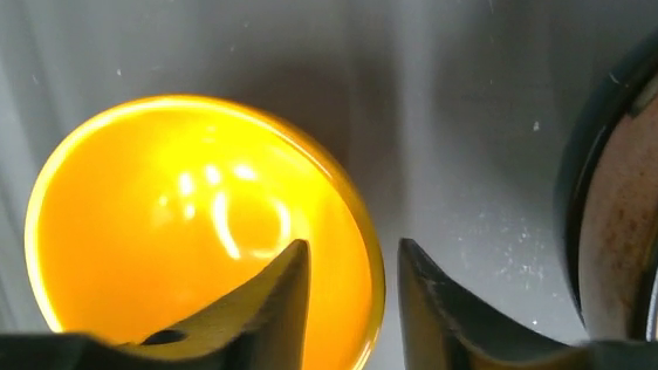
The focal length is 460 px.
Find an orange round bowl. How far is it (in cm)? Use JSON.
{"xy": [171, 197], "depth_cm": 16.7}
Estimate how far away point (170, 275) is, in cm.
17.1
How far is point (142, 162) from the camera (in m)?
0.148
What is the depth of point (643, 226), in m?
0.074
